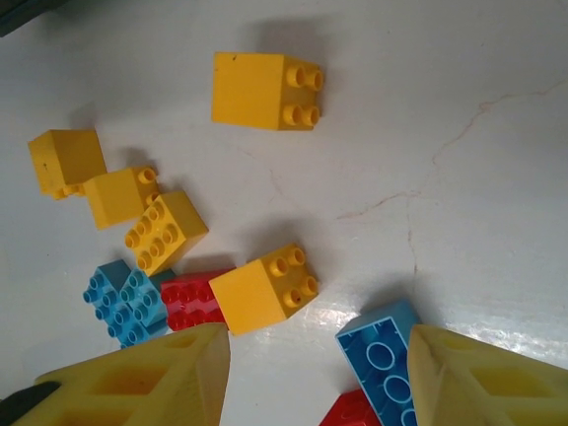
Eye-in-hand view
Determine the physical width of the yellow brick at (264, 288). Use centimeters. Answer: Looks like 3.1 centimeters.
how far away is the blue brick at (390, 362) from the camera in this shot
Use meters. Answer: I'd estimate 0.170 meters.
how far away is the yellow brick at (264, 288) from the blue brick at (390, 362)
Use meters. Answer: About 0.066 meters, straight-line.
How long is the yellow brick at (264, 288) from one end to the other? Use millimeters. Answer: Maybe 50 millimeters.
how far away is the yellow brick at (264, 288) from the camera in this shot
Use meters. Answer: The camera is 0.184 meters from the yellow brick at (264, 288).
